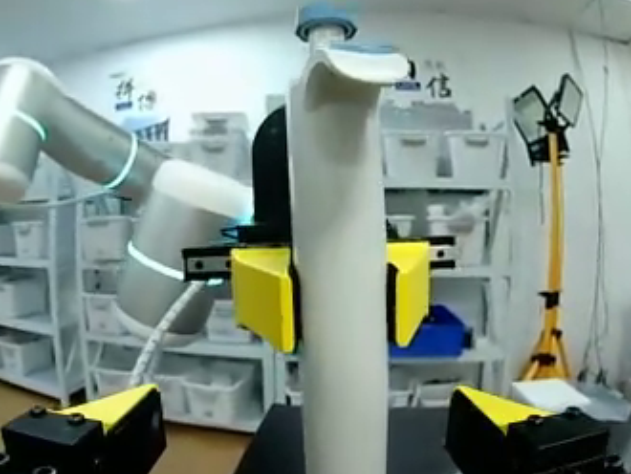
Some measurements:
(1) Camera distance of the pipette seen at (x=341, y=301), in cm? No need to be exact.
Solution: approx. 9 cm
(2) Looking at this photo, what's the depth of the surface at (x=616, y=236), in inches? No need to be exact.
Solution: approx. 85 in
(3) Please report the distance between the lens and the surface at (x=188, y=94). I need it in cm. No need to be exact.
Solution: approx. 255 cm
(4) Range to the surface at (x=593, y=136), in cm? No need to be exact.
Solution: approx. 220 cm
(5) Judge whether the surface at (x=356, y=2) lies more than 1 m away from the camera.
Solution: yes
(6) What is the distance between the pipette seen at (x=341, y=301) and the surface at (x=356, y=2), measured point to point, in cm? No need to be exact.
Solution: approx. 274 cm
